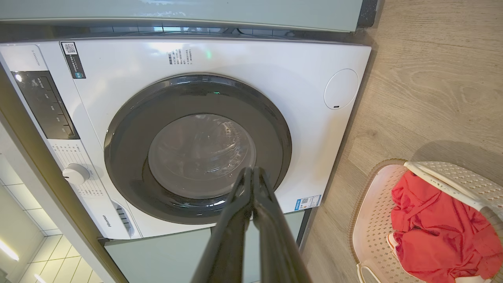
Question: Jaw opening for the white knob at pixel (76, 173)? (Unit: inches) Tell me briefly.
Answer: I'd say 2.2 inches.

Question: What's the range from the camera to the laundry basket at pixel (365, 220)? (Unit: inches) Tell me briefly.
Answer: Depth: 18.2 inches.

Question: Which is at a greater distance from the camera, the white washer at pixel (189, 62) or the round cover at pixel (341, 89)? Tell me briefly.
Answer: The round cover is deeper.

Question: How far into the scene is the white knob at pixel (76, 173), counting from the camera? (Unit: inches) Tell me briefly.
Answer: Maybe 19.0 inches.

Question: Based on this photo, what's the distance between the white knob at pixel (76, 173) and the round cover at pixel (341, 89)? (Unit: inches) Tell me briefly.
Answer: I get 29.4 inches.

